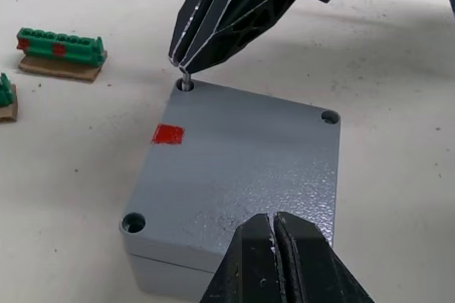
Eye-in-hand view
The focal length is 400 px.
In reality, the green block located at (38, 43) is 1.5 cm wide.
